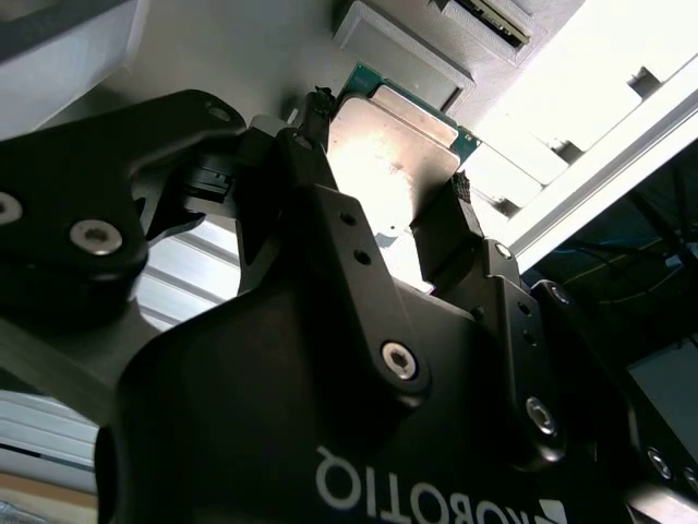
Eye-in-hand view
the cpu seen at [406, 141] distance to camera	6.0 inches
point [216, 270]/point [314, 59] closer to camera	point [314, 59]
point [221, 325] depth from viewpoint	2.7 inches
